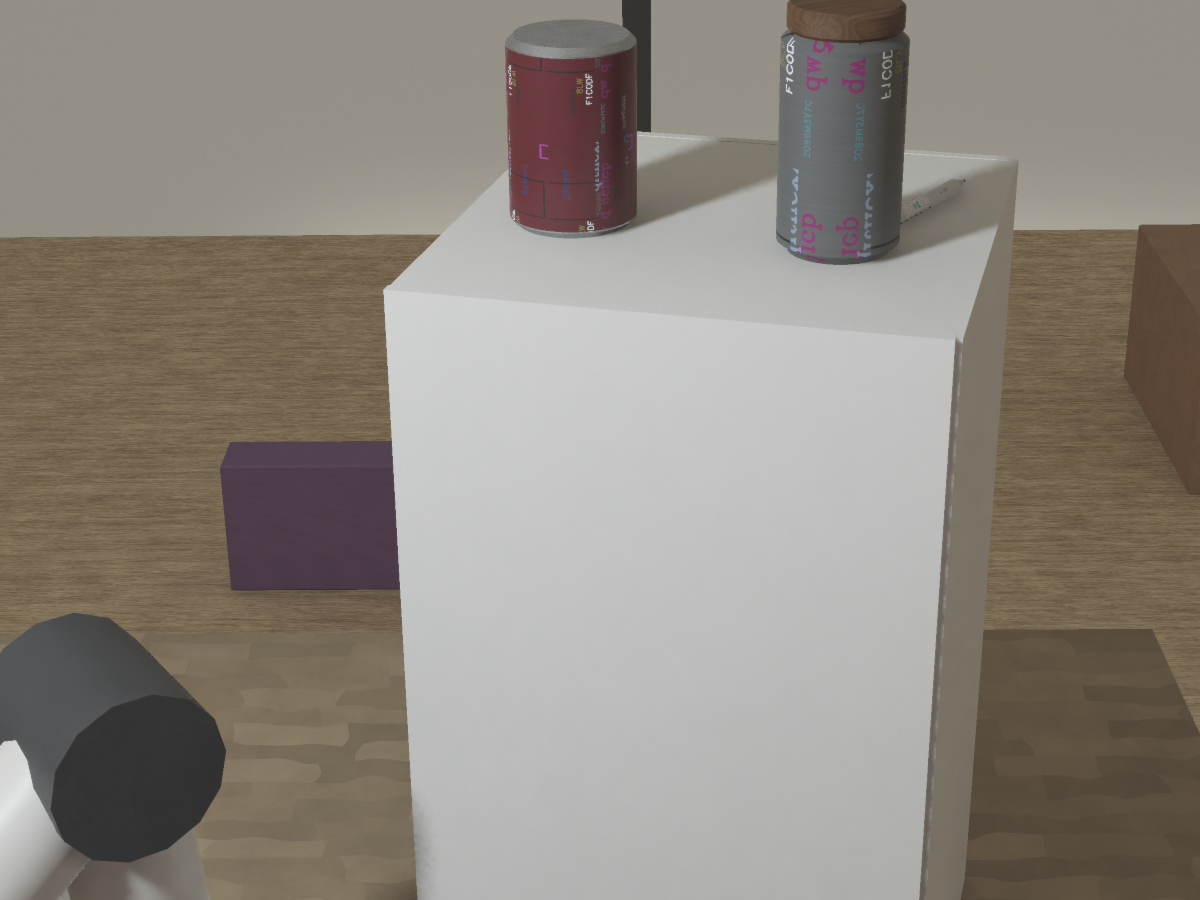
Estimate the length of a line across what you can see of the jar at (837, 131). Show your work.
True span ≈ 6.7 cm
Endpoints: (779, 130), (904, 133)
Span in the image = √((904 − 779)² + (133 − 130)²) = 125 px
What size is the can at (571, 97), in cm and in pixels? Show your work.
True span ≈ 12.4 cm
Endpoints: (571, 19), (571, 237)
Span in the image = 237 − 19 = 218 px
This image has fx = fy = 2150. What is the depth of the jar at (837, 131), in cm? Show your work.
Depth = focal length × true span ÷ span in the image = 2150 × 6.7 ÷ 125 = 115.2 cm
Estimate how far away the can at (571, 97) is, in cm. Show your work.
Depth = focal length × true span ÷ span in the image = 2150 × 12.4 ÷ 218 = 122.3 cm
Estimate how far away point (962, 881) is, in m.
1.56
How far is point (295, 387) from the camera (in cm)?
456.2
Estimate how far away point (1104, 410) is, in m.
4.41
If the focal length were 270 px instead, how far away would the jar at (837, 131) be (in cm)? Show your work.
Depth = focal length × true span ÷ span in the image = 270 × 6.7 ÷ 125 = 14.5 cm
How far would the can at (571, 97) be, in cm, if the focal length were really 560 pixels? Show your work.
Depth = focal length × true span ÷ span in the image = 560 × 12.4 ÷ 218 = 31.9 cm
